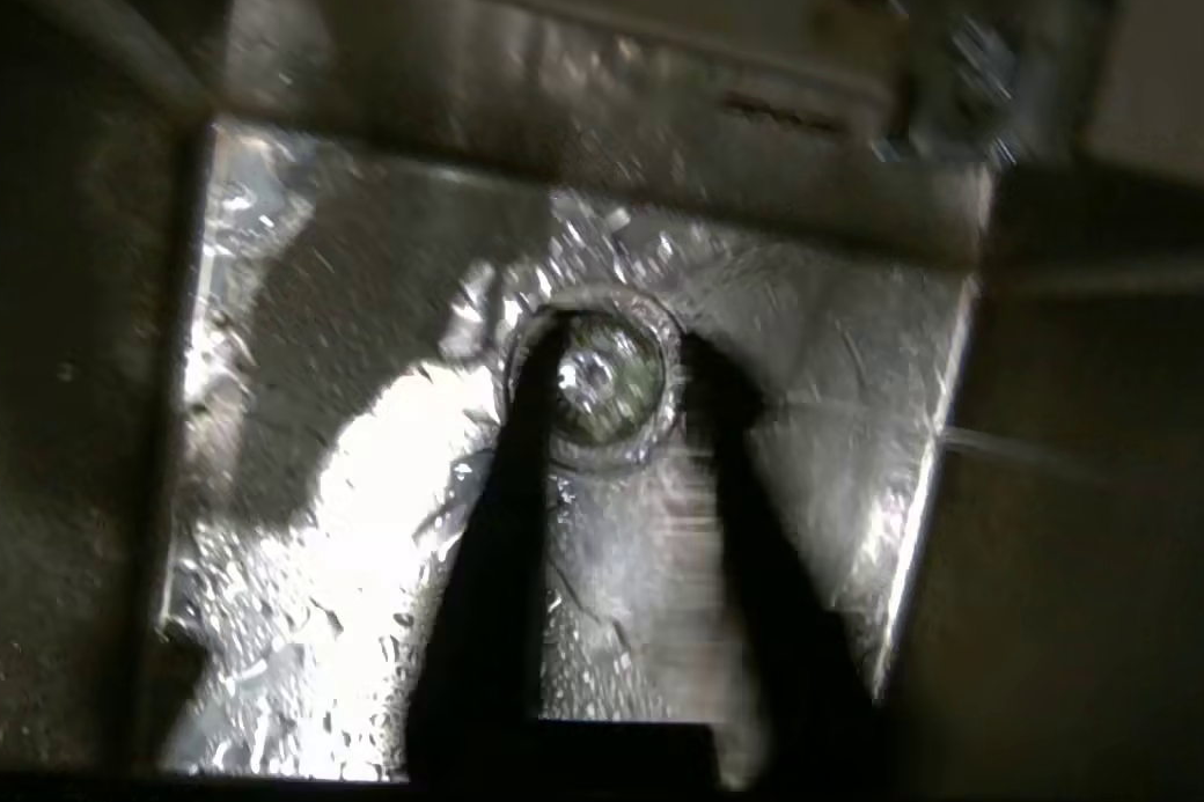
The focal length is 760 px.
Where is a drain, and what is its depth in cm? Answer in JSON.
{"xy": [617, 366], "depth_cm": 45.2}
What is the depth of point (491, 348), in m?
0.440
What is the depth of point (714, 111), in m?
0.279
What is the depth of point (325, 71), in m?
0.313
